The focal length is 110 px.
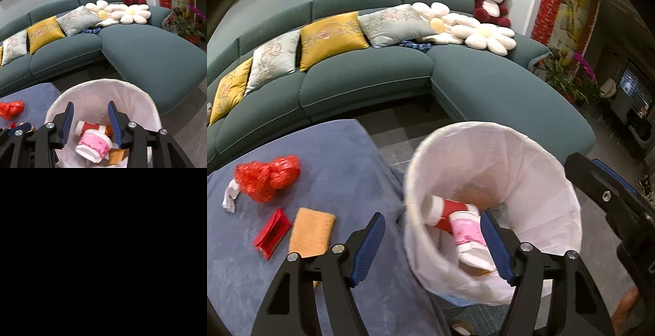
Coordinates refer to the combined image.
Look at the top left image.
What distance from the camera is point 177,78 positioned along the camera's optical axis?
0.438 metres

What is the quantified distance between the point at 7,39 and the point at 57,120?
5.218 ft

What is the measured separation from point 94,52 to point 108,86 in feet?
2.251

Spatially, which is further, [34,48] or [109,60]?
[34,48]

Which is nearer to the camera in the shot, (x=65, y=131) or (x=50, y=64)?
(x=65, y=131)

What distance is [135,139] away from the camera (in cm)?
6.6

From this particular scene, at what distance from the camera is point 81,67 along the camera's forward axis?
1.252 metres

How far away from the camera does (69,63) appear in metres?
0.891

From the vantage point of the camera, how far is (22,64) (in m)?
0.806

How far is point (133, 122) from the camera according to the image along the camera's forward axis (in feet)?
0.275

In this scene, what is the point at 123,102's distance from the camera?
1.019ft

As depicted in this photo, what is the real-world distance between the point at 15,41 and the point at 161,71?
1456mm

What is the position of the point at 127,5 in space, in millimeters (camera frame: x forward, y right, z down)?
(1273, 397, -1168)

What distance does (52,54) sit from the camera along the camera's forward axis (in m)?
0.831

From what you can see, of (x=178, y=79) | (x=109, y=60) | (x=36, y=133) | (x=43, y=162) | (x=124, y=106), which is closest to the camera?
(x=43, y=162)

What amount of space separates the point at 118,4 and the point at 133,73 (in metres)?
1.328

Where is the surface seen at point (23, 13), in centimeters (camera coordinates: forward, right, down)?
(96.0, -112.2, -102.2)
